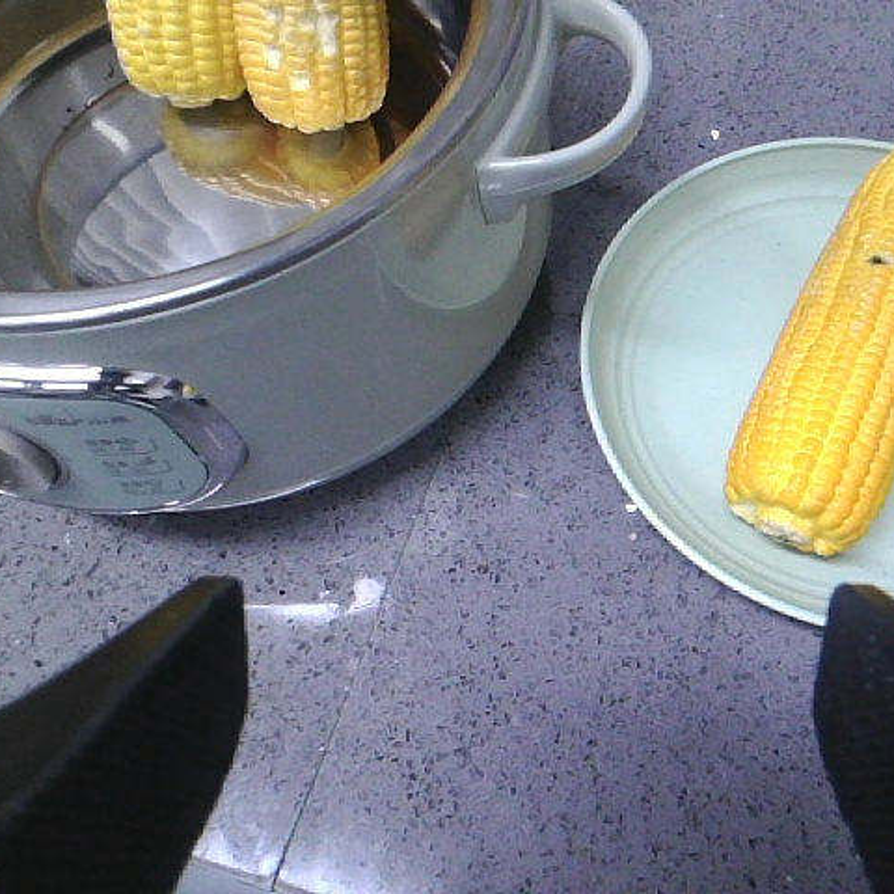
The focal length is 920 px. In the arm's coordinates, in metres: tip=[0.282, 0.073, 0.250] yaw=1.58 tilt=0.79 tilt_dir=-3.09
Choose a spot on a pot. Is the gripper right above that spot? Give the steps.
Pot: pixel (213, 306)
Where the gripper would land: (554, 757)
Gap right in the image: about -0.081 m
Gap up in the image: about 0.091 m
Image right, in the arm's axes = (cos(yaw), sin(yaw)) = (cos(1.58), sin(1.58)) = (-0.009, 1.000)
Image up, in the arm's axes = (-sin(yaw), cos(yaw)) = (-1.000, -0.009)
Move = gap right * image right + gap up * image up = -0.081 * (-0.009, 1.000) + 0.091 * (-1.000, -0.009) = (-0.090, -0.082) m
Target = tip + move = (0.282, 0.073) + (-0.090, -0.082) = (0.192, -0.009) m
Length of the move = sqrt((-0.090)^2 + (-0.082)^2) = 0.122 m
Lined up (within 0.02 m)? 0.122 >= 0.02, so no
